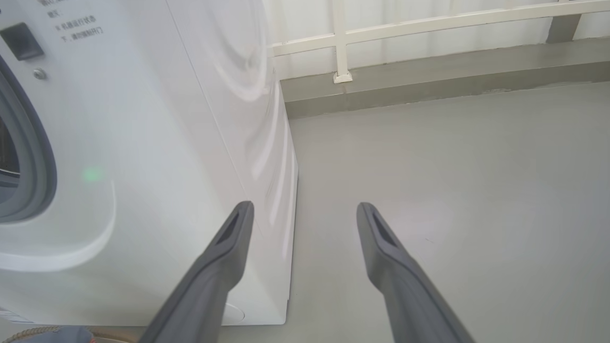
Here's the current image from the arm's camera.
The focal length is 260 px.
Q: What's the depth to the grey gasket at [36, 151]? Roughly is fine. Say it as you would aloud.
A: twenty centimetres
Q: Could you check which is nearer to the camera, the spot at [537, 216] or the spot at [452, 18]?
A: the spot at [537, 216]
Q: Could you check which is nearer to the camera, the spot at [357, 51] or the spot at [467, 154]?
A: the spot at [467, 154]
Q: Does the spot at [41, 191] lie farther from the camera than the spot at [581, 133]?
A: no
